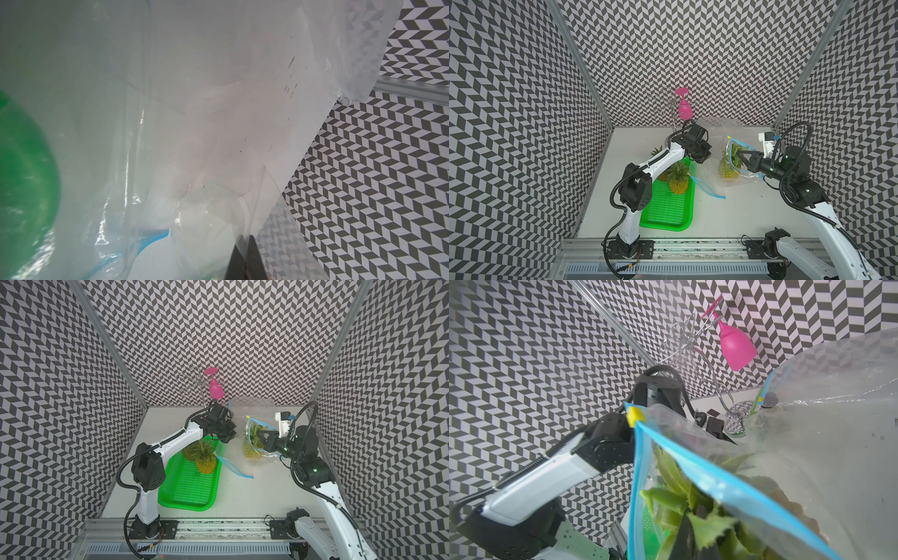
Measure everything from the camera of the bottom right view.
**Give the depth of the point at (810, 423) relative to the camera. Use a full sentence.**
The z-distance from the camera to the point at (810, 423) is 39.9cm.

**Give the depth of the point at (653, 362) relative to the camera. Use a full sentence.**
The z-distance from the camera to the point at (653, 362) is 86.0cm.

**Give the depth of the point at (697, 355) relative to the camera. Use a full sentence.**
The z-distance from the camera to the point at (697, 355) is 65.3cm.

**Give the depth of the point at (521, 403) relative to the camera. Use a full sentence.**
The z-distance from the camera to the point at (521, 403) is 58.4cm.

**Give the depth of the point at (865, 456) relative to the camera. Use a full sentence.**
The z-distance from the camera to the point at (865, 456) is 29.3cm.

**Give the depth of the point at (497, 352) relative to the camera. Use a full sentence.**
The z-distance from the camera to the point at (497, 352) is 54.2cm.

